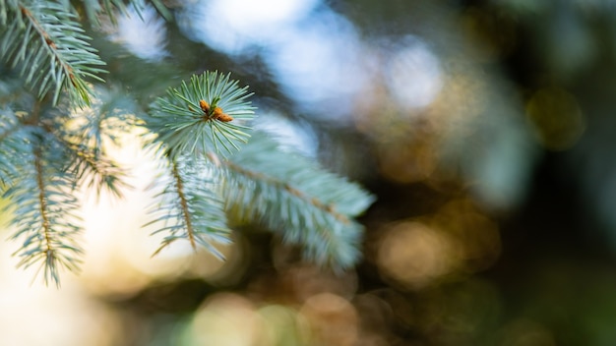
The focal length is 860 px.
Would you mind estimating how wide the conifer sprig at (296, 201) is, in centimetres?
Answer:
3.9
